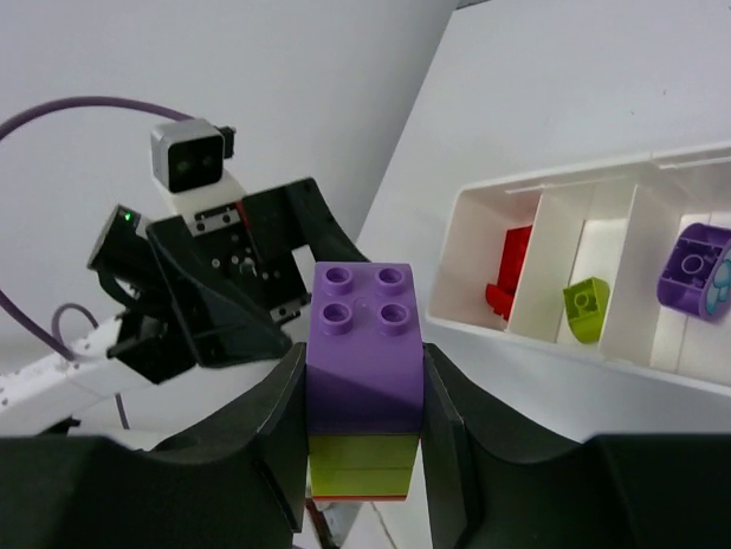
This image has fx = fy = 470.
How far does the camera sit from point (241, 309)? Report lengths in m. Return JSON.
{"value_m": 0.272}

Point (291, 170) — depth? Report lengths in m. Return JSON.
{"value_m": 0.865}

Length of the straight line joining point (86, 75) and point (257, 335)? Report lengths in m. Return JSON.
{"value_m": 0.657}

depth check: point (283, 497) beyond point (257, 335)? Return JSON.
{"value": false}

What's the distance from my viewpoint to point (56, 270)? Report lengths in m. Return JSON.
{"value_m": 0.784}

camera distance: point (279, 295) less than point (86, 75)? Return JSON.
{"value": true}

